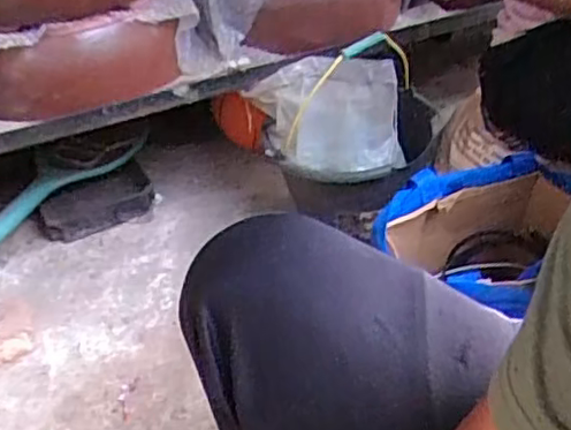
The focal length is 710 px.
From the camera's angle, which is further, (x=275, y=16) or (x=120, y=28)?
(x=275, y=16)

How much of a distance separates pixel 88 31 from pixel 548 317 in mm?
737

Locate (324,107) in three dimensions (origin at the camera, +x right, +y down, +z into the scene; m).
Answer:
(0.054, -0.149, 0.992)

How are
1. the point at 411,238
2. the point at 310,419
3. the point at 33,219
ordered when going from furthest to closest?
the point at 33,219
the point at 411,238
the point at 310,419

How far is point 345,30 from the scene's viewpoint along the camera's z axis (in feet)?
3.677

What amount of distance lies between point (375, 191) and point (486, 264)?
0.186 meters

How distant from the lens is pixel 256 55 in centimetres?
104.5

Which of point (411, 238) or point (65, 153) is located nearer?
point (411, 238)

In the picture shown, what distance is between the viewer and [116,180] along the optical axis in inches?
51.01

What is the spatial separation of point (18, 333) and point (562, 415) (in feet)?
2.917

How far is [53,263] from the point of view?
3.928 ft

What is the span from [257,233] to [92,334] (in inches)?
25.57

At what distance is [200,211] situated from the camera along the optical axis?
4.155 ft

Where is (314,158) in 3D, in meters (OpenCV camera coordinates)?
(0.042, -0.080, 1.012)

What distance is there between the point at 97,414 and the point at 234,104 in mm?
504

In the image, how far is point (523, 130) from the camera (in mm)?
995

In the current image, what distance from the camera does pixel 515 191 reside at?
888 mm

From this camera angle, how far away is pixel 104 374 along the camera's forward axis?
1.006 m

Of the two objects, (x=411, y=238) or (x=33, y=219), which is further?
(x=33, y=219)

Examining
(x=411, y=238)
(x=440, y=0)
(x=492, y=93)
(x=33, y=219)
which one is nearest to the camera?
(x=411, y=238)

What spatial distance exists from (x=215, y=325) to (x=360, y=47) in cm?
60.3

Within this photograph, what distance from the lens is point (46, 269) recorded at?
119.0 centimetres

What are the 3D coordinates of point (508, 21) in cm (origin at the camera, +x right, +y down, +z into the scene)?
(30.3, -26.3, 96.1)
